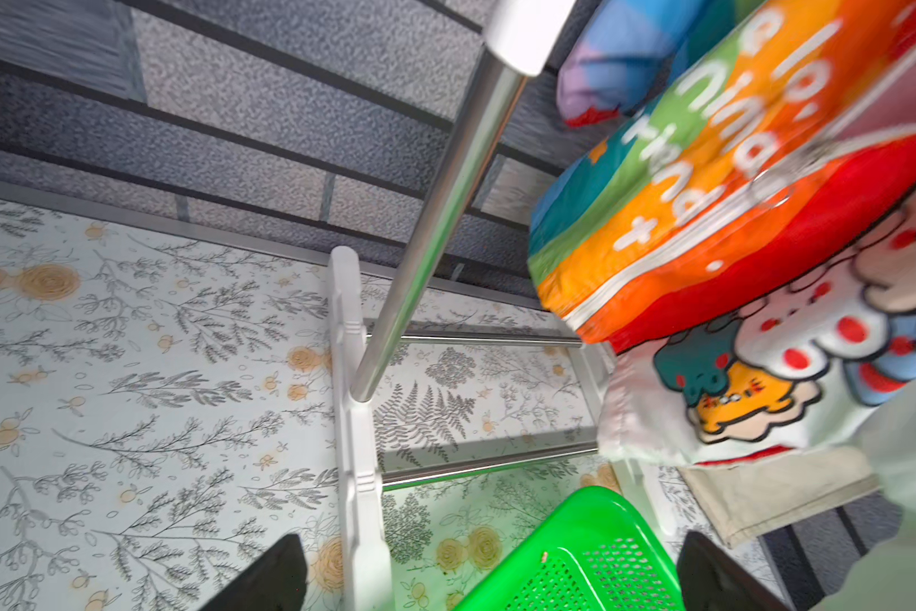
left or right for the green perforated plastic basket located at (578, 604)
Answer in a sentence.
With the gripper as reference, the green perforated plastic basket sits to the right.
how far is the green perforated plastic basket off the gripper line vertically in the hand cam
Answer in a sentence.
The up/down move of the end effector in its own frame that lines it up with the green perforated plastic basket is 0.350 meters down.
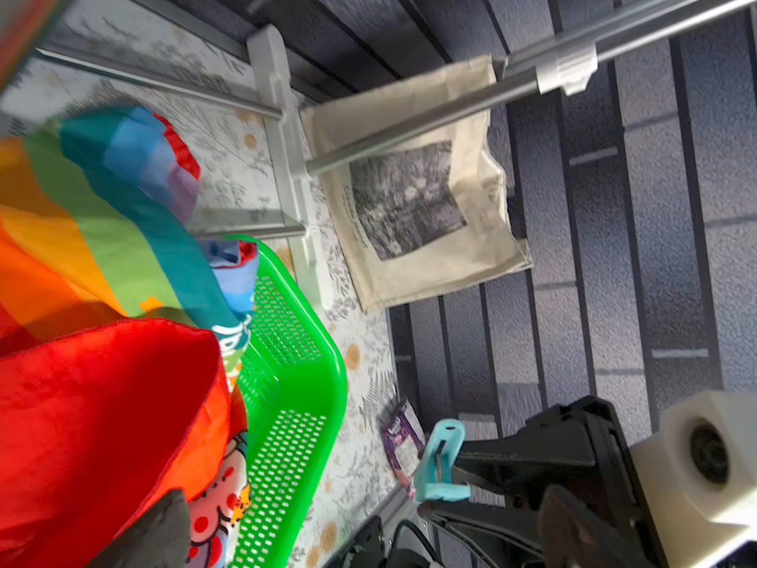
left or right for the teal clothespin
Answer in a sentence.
With the gripper as reference, the teal clothespin sits to the right.
